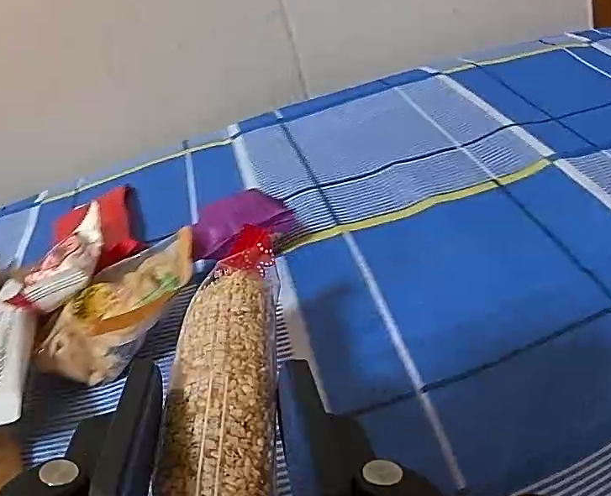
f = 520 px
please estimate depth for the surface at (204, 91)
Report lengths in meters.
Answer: Estimated at 0.44m.
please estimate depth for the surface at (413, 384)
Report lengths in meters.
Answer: Estimated at 0.19m.
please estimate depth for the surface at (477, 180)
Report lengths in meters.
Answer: Estimated at 0.28m.
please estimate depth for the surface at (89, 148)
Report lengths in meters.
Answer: Estimated at 0.44m.
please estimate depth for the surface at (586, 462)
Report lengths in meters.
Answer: Estimated at 0.14m.
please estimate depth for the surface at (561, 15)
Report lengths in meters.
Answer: Estimated at 0.49m.
